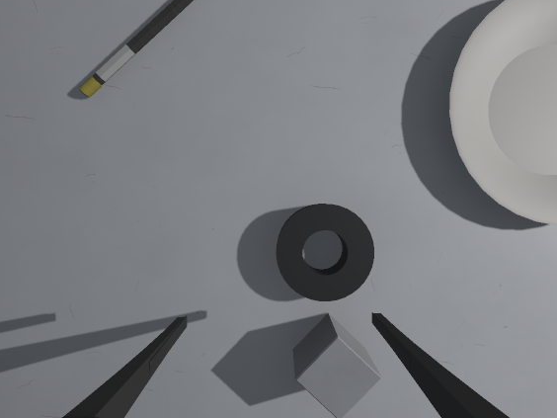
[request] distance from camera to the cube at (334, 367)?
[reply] 18.1 cm.
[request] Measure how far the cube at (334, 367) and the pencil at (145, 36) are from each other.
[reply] approx 26.5 cm
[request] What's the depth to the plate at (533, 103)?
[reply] Somewhere near 21.1 cm.
